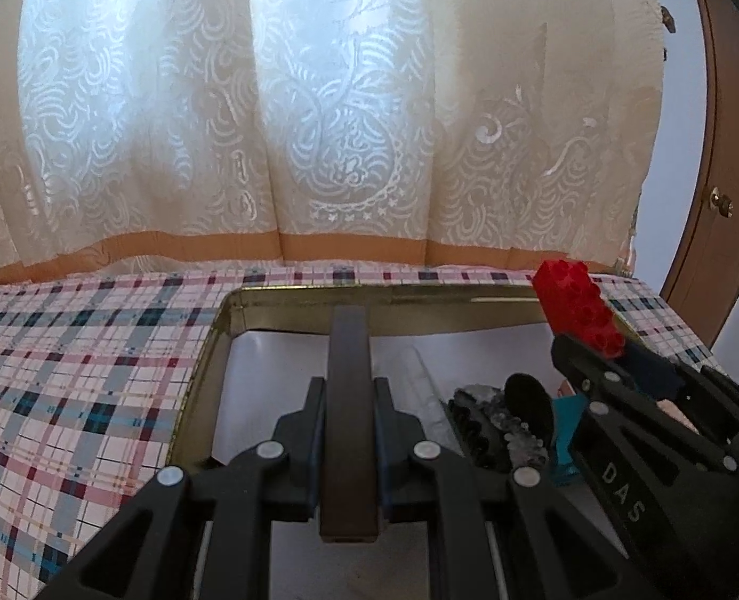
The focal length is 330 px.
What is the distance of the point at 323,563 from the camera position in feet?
0.34

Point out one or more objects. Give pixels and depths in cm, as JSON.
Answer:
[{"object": "gold metal tray", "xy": [304, 295], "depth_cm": 20.3}, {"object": "dark brown flat bar", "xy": [350, 411], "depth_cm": 10.0}]

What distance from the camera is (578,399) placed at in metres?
0.14

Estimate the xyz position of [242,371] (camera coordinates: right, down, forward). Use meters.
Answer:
(-0.075, 0.043, 0.181)

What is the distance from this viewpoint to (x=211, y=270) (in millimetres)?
296

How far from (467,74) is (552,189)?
0.15 meters

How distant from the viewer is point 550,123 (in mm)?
251

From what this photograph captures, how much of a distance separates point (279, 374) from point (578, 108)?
0.36 meters

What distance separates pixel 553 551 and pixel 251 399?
6.42 inches

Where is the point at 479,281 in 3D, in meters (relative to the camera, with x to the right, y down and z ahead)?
(0.114, -0.019, 0.324)

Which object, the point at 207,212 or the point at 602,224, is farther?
the point at 602,224

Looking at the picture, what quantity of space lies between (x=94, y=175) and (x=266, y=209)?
0.668ft

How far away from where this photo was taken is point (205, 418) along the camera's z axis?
0.451ft

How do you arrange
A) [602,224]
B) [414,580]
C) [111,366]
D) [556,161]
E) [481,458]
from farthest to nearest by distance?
[602,224]
[556,161]
[111,366]
[481,458]
[414,580]

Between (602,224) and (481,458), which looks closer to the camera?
(481,458)

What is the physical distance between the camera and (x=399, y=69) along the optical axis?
0.21 meters

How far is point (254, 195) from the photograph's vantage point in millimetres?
274

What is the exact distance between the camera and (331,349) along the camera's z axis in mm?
120
